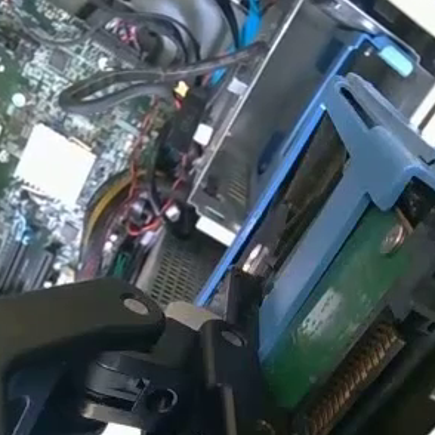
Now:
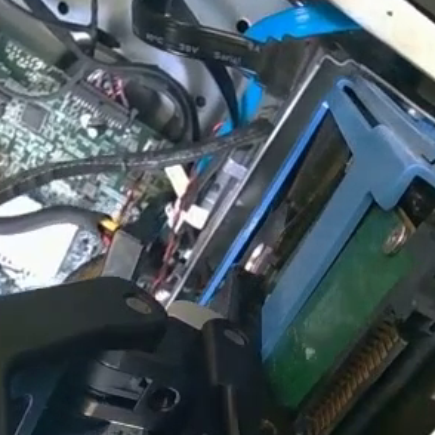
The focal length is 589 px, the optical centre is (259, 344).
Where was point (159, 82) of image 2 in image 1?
[165, 26]
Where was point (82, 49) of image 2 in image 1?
[103, 1]
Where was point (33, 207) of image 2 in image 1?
[58, 139]
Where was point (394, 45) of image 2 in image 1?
out of view
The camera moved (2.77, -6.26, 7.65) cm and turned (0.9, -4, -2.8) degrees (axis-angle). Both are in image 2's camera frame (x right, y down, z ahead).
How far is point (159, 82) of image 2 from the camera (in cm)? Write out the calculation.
Same point in image 1: (165, 26)
Lens distortion: small
Without the rotation = (165, 26) rotated by (-0.9, 4, 2.8) degrees = (222, 37)
Disparity in x = 222 − 159 = 63 px
Pixels from centre = 222 − 259 = -37 px
Depth = (focal length × move right − pixels from centre × move ahead) ÷ disparity = (589 × 2.77 − (-37) × 7.65) ÷ 63 = (1631.53 − (-283.05)) ÷ 63 = 1914.58 ÷ 63 = 30.4 cm
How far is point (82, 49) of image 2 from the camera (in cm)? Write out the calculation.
Same point in image 1: (103, 1)
Lens distortion: too large to triangulate
Depth ≈ 29.5 cm
